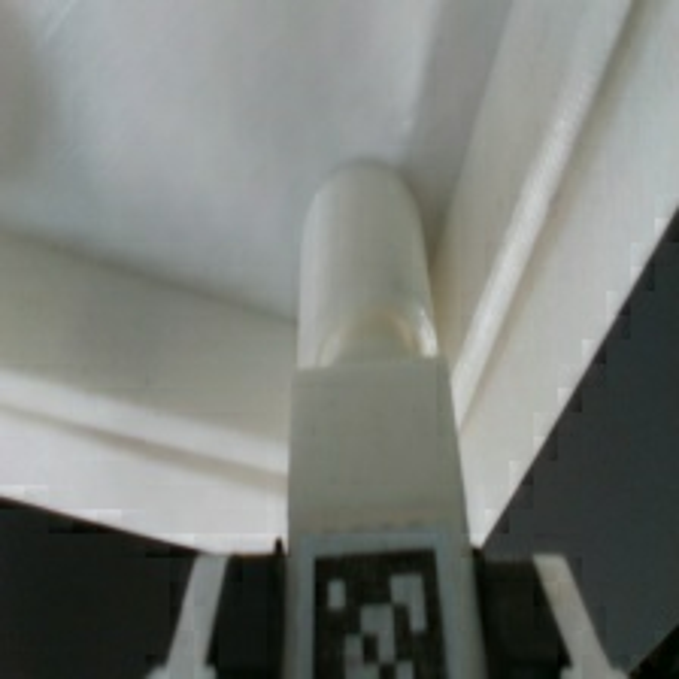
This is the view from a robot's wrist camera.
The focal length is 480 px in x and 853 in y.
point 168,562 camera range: 19.0 centimeters
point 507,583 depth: 7.2 centimeters
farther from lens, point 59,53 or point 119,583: point 119,583
